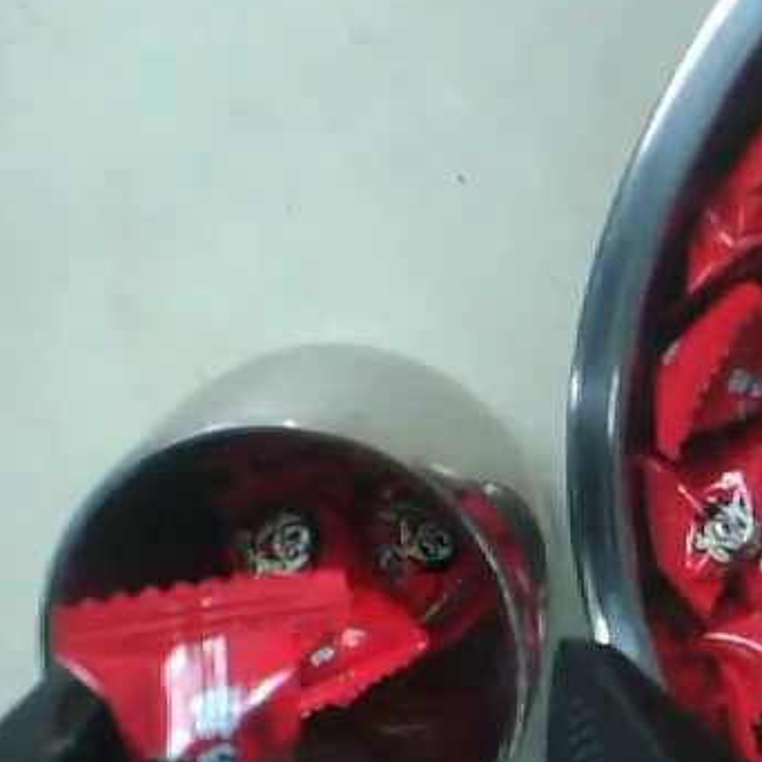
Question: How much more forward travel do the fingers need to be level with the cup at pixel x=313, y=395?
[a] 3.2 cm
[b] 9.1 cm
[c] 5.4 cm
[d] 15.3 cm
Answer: c

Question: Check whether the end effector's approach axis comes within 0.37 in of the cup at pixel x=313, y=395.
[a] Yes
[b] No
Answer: b

